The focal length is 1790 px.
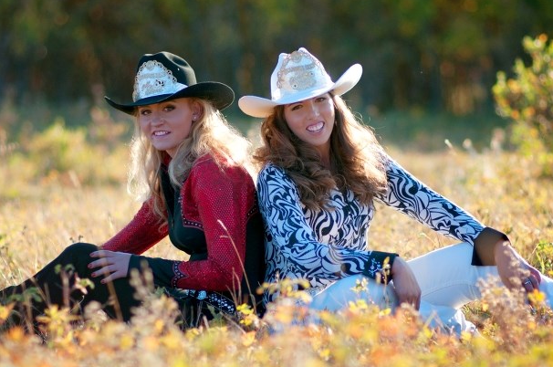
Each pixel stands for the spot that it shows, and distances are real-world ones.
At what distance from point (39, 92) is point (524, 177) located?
3085cm

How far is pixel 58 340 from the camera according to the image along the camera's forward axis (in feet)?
21.5

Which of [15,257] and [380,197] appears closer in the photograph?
[380,197]

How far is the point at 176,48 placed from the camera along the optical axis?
45.5m

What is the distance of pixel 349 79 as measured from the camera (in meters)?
8.85

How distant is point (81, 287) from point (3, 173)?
14702 millimetres

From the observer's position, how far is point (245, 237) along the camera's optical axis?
8180 millimetres

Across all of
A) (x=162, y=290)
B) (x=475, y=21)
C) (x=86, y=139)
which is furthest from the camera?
(x=475, y=21)

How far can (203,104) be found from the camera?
8895 millimetres

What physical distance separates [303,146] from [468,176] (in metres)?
9.04

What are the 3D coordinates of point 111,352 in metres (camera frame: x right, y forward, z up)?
(-0.54, 5.85, -0.55)

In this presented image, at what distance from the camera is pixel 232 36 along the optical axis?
144 feet

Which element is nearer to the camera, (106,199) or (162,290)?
(162,290)

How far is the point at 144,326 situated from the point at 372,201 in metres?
3.14

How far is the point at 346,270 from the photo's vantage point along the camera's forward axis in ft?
25.6

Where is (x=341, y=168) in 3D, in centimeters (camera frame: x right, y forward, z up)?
(32, 870, 7)

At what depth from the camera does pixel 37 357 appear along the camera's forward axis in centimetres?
571

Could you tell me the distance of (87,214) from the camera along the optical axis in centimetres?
1433

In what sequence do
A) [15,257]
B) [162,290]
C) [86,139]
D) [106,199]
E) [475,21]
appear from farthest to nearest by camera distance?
1. [475,21]
2. [86,139]
3. [106,199]
4. [15,257]
5. [162,290]

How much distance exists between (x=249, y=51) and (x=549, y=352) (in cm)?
4008

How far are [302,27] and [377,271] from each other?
127 ft

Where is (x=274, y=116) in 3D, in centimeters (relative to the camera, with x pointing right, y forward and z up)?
(-1, 884, 33)

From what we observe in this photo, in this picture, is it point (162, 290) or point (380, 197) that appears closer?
point (162, 290)
